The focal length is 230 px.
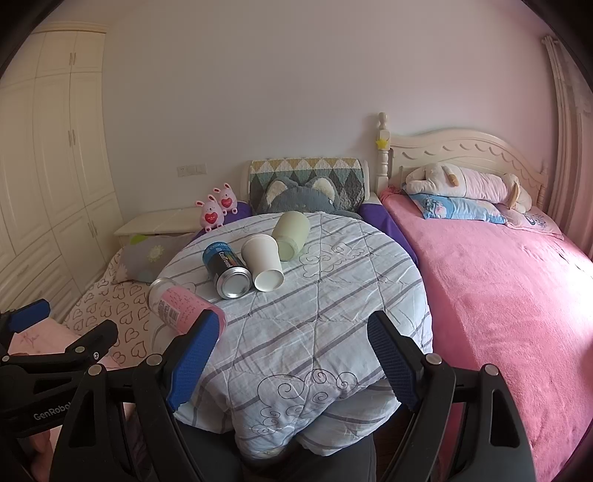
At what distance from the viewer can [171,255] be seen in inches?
44.38

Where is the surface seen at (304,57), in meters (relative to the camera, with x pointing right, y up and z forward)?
(0.079, 1.195, 1.003)

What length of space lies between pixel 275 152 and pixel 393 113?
809 mm

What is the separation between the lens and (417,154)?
119.6 centimetres

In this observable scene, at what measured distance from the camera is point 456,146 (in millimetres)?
1106

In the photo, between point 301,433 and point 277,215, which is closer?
point 301,433

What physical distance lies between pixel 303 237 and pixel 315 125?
1.076 meters

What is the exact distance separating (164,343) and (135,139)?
1.871 meters

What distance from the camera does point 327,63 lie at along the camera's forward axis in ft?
3.309

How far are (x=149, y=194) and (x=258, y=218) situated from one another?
152.5cm

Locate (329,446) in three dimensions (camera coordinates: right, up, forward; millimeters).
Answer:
(60, -308, 268)

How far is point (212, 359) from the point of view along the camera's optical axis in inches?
10.96

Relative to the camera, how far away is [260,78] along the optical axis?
1.111 m

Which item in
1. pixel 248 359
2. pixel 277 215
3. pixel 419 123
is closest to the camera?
pixel 248 359

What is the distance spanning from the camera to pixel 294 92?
1.147 m

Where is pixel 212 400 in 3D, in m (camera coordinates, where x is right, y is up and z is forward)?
(-0.127, -0.234, 0.297)

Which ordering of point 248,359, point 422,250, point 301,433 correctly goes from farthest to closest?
point 422,250 → point 301,433 → point 248,359

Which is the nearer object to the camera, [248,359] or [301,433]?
[248,359]

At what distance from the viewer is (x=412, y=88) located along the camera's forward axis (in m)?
0.997

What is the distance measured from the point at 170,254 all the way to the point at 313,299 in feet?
3.398

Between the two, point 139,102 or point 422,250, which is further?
point 139,102

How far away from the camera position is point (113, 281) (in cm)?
114.2

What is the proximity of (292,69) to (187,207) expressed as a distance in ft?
4.218
